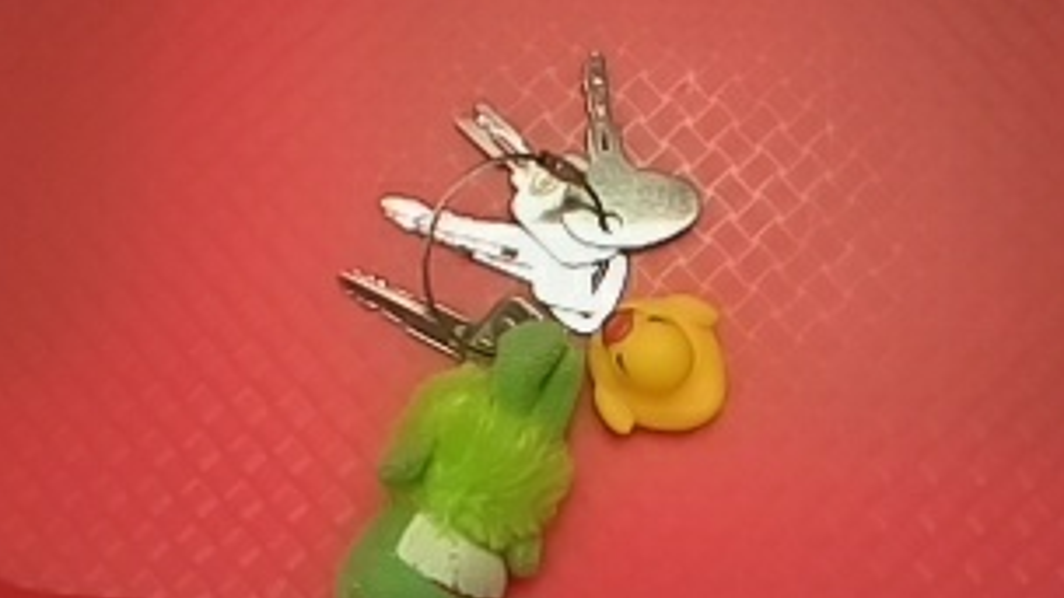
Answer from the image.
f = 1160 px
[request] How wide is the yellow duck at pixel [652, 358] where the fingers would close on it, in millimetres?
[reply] Approximately 32 mm
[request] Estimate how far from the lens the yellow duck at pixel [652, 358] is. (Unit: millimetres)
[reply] Approximately 283 mm
